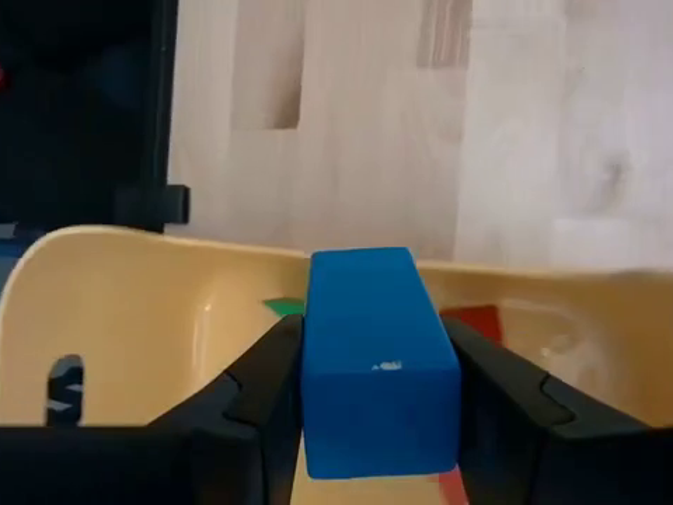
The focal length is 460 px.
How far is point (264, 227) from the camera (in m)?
0.278
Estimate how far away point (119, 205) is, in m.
0.309
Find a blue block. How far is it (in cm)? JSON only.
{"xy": [377, 349], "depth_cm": 8.5}
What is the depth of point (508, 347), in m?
0.231
